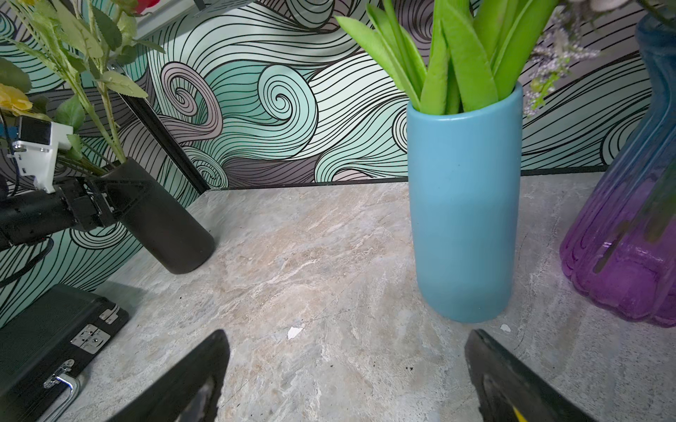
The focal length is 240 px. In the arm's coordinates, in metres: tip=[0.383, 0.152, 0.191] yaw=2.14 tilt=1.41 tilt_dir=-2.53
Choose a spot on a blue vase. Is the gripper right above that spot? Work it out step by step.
Blue vase: pixel (464, 205)
Where the gripper would land: below the image
Error right in the image ≈ 0.085 m
Error up in the image ≈ 0.101 m
Image right, in the arm's axes = (cos(yaw), sin(yaw)) = (cos(2.14), sin(2.14)) = (-0.539, 0.842)
Image up, in the arm's axes = (-sin(yaw), cos(yaw)) = (-0.842, -0.539)
Move = error right × image right + error up × image up = 0.085 × (-0.539, 0.842) + 0.101 × (-0.842, -0.539) = (-0.131, 0.017) m
Target = tip + move = (0.383, 0.152) + (-0.131, 0.017) = (0.252, 0.169) m
Length of the move = √((-0.131)² + 0.017²) = 0.132 m
Lined up (within 0.02 m)? 0.132 ≥ 0.02, so no
